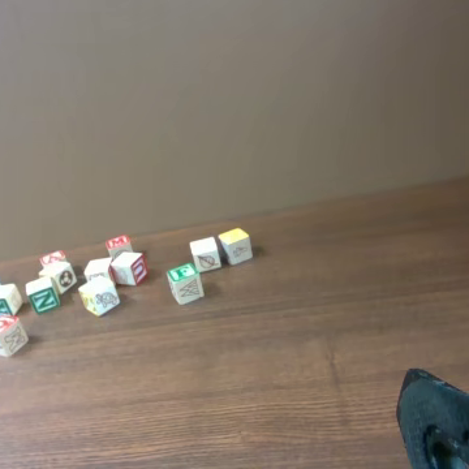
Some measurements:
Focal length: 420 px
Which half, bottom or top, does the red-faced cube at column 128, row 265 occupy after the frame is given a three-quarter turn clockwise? Bottom
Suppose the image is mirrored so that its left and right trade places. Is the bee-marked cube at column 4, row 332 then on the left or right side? Right
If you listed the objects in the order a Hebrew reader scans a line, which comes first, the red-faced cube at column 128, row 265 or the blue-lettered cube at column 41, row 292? The red-faced cube
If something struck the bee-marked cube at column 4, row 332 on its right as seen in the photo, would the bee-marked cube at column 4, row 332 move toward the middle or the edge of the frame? The edge
